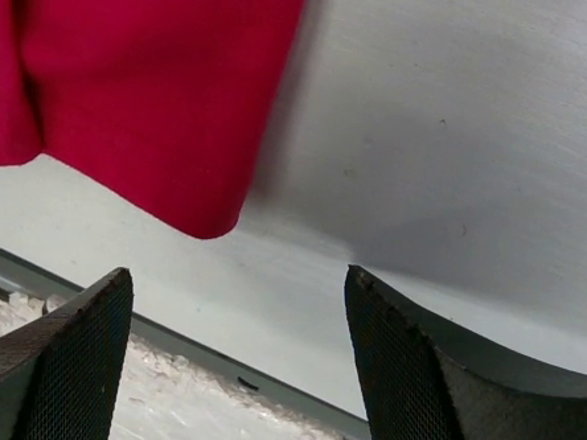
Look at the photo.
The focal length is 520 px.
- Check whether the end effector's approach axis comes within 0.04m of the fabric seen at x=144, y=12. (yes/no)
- No.
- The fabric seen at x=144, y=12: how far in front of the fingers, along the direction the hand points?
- 2.7cm in the pointing direction.
